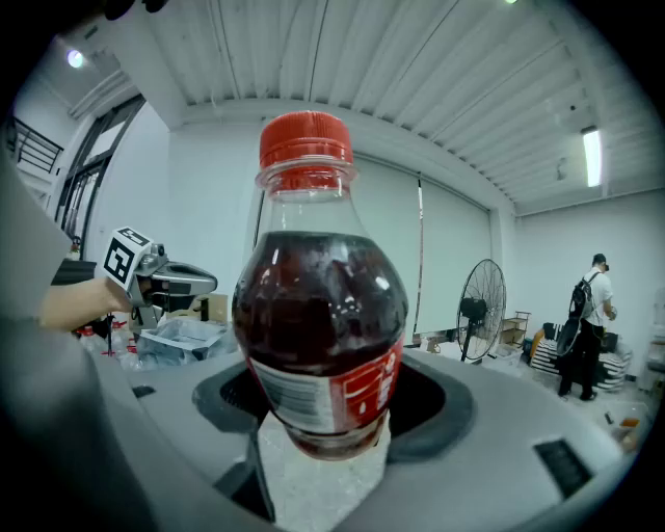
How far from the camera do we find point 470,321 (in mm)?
957

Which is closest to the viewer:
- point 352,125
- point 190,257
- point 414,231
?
point 190,257

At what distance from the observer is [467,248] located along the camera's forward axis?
5.873 feet

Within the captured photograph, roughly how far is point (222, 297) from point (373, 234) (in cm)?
139.5

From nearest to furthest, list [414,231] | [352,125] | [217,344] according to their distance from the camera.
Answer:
[217,344]
[352,125]
[414,231]

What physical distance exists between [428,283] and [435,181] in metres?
1.32

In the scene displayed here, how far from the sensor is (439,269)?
1.66 m

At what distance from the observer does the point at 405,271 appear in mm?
1560

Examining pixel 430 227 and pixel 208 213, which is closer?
pixel 208 213

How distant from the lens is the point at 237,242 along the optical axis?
1.02 m

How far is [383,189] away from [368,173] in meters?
0.24

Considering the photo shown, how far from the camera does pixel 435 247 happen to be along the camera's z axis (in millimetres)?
1658

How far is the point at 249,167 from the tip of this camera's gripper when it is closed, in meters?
1.41

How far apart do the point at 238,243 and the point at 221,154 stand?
2.680 feet

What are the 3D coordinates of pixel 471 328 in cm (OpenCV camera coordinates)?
(108.8, 49.5, 95.2)

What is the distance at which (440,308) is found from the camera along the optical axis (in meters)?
1.66

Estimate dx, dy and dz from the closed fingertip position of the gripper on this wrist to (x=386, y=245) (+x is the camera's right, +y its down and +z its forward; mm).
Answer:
(536, -257, 1409)

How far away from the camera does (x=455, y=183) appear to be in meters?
1.65

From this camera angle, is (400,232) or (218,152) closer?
(218,152)

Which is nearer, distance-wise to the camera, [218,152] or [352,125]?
[218,152]

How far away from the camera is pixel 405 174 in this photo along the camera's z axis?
1.60 meters

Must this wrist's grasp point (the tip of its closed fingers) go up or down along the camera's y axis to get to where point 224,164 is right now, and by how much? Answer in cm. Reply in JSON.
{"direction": "up", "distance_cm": 87.7}

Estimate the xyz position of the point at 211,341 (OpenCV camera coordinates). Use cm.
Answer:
(-64.4, 39.9, 66.2)

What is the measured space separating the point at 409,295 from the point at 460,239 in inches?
45.08

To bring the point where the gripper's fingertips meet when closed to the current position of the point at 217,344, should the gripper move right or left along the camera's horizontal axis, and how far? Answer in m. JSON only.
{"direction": "left", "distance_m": 0.626}

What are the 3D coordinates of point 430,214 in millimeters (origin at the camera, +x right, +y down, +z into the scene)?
(1170, -619, 1659)

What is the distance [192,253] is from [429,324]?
2.43 meters
